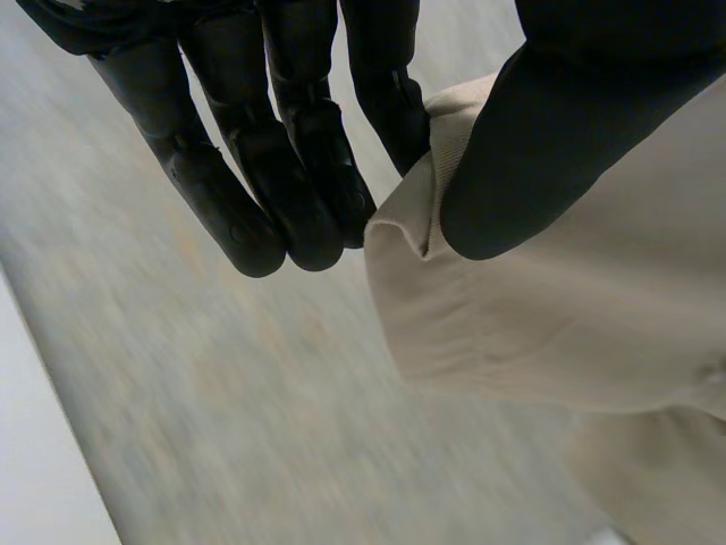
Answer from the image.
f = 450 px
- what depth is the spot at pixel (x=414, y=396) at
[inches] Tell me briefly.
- The spot at pixel (x=414, y=396) sits 22.6 in from the camera.
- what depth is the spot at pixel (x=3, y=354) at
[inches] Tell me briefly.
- The spot at pixel (x=3, y=354) sits 21.1 in from the camera.
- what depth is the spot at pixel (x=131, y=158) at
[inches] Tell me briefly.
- The spot at pixel (x=131, y=158) sits 22.7 in from the camera.
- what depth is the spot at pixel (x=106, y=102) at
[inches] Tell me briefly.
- The spot at pixel (x=106, y=102) sits 22.8 in from the camera.
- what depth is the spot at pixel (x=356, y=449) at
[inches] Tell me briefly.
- The spot at pixel (x=356, y=449) sits 22.2 in from the camera.
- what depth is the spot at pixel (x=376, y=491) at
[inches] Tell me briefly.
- The spot at pixel (x=376, y=491) sits 21.9 in from the camera.
